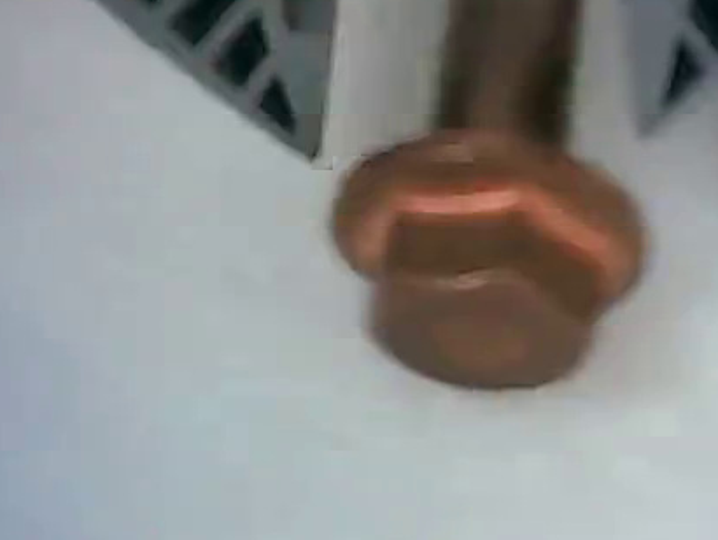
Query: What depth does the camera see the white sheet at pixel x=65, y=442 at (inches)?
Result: about 6.6 inches
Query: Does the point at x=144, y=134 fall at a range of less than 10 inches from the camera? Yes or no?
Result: yes
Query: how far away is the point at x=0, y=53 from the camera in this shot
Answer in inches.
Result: about 5.4 inches
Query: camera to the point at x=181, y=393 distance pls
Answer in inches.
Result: about 6.3 inches
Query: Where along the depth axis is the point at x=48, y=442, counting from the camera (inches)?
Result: about 6.6 inches
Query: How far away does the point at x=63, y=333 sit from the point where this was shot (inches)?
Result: about 6.2 inches
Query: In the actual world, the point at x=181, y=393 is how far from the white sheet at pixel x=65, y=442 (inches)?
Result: about 1.1 inches
